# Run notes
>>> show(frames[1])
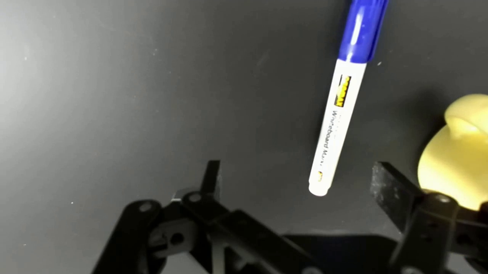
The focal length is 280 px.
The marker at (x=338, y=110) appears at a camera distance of 17 cm.
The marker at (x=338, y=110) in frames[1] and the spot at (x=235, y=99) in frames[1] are 6 cm apart.
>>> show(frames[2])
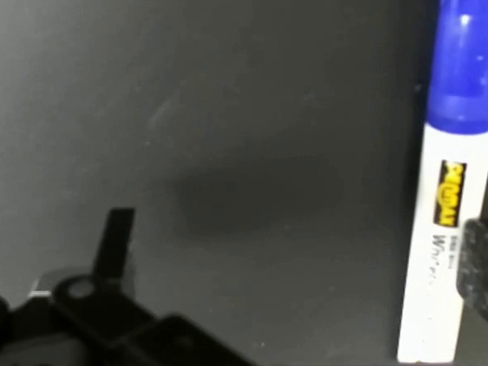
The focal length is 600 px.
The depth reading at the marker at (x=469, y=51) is 14 cm.
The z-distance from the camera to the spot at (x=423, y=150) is 16 cm.
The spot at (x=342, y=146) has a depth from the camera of 16 cm.
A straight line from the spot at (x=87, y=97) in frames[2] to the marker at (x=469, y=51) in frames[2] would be 9 cm long.
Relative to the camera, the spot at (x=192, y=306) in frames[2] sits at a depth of 19 cm.
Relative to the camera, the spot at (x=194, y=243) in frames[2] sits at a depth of 18 cm.
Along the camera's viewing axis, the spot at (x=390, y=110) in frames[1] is 18 cm out.
